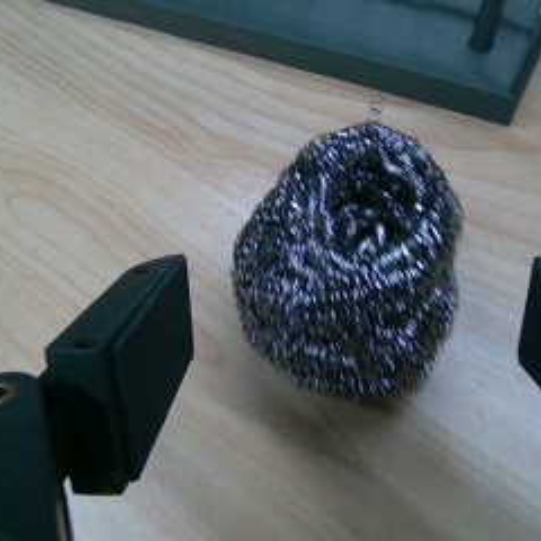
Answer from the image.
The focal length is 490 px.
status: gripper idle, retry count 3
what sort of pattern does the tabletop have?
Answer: light wood grain
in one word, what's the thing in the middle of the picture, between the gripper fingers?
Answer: scourer
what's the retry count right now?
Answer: 3 retries
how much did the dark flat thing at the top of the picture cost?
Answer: can't tell from the photo
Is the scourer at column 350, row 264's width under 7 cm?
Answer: Yep
